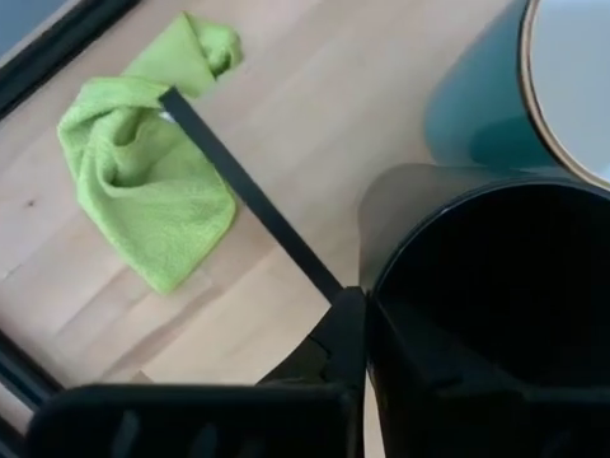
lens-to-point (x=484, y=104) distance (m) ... 0.162
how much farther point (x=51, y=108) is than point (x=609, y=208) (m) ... 0.269
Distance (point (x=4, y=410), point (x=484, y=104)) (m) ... 0.463
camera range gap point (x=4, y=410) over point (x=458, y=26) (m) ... 0.138
